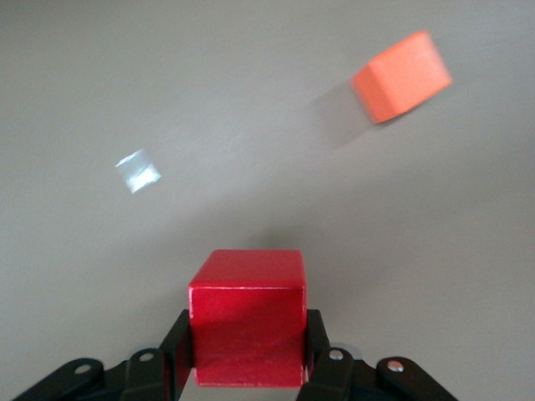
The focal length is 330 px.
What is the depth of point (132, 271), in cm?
29.4
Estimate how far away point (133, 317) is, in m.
0.298
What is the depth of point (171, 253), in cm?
29.6
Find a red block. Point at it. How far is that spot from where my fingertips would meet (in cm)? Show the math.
Where the fingertips would meet: at (249, 326), depth ≈ 16.4 cm
Red block: at (247, 294), depth ≈ 13.6 cm
Forward = object depth - fingertip depth = 13.6 - 16.4 = -2.8 cm
Right of the fingertips ≈ 0.1 cm
Down from the fingertips ≈ -2.4 cm
Distance = sqrt(forward^2 + right^2 + down^2) = sqrt((-2.8)^2 + 0.1^2 + (-2.4)^2) = 3.7 cm
